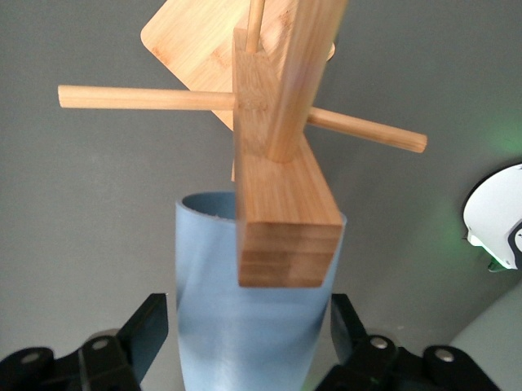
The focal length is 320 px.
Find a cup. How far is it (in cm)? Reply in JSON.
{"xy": [244, 326], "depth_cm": 12.2}
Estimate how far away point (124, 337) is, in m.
0.12
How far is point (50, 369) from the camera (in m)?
0.10
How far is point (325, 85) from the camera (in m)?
0.40
